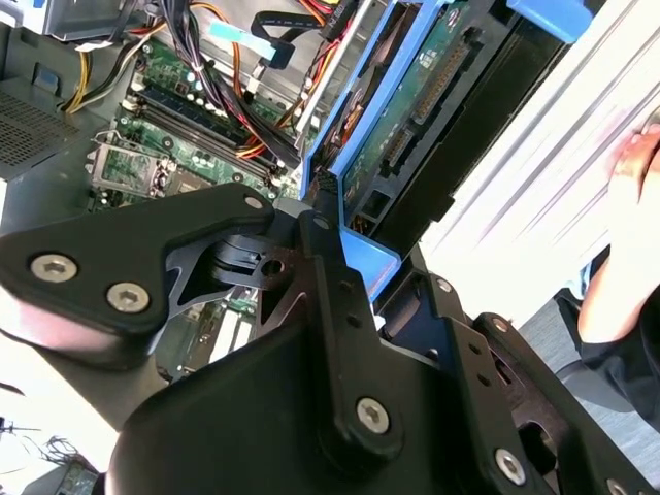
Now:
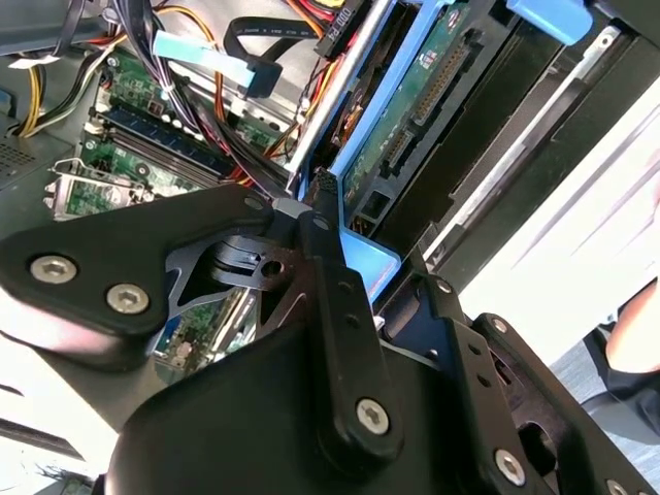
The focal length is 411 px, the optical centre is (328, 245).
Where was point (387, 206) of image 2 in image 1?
moved
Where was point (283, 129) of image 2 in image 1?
[288, 108]
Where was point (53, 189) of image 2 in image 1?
[93, 156]
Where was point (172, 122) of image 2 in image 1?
[196, 100]
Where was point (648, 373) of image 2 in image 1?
[613, 342]
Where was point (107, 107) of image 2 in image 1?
[142, 87]
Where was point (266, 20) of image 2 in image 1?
[280, 13]
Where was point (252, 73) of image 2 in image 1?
[274, 50]
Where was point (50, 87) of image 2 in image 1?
[94, 69]
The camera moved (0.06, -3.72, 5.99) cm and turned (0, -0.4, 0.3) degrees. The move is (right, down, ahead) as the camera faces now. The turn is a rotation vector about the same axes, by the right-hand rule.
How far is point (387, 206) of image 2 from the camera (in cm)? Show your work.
In image 1: it moved, so can't triangulate
Depth by eye ≈ 13.8 cm
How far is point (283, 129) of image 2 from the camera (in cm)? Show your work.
In image 1: (288, 108)
Lens distortion: small
Without the rotation = (288, 108) rotated by (0, 0.4, -0.3) degrees = (290, 108)
Disparity in y = 108 - 129 = -21 px
Pixels from centre = 108 - 245 = -137 px
Depth = (focal length · move down - pixels from centre · move ahead) / disparity = (411 · (-3.72) - (-137) · 5.99) / (-21) = (-1528.92 - (-820.63)) / (-21) = -708.29 / (-21) = 33.7 cm
